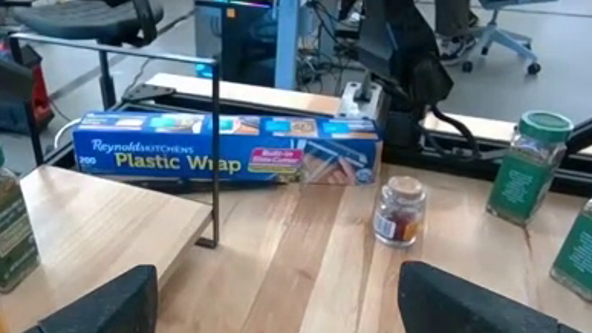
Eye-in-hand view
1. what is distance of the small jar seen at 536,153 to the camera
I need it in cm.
46.2 cm.
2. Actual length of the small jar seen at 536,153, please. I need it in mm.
113 mm.
